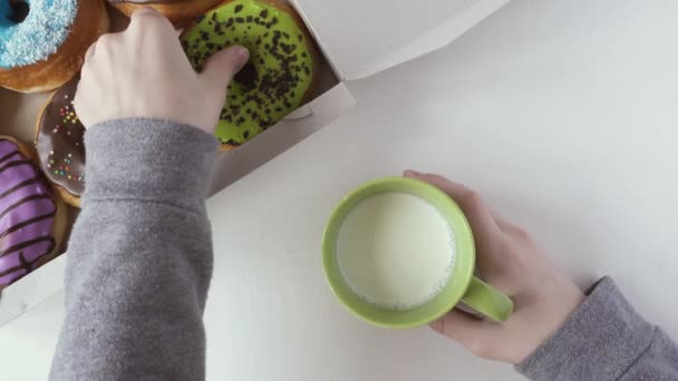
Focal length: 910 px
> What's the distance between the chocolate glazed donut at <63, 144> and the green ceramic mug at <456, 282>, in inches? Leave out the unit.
10.8
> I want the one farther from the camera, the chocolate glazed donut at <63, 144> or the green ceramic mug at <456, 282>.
chocolate glazed donut
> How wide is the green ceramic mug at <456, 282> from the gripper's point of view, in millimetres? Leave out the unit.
82
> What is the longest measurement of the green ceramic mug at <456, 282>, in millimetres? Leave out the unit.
115
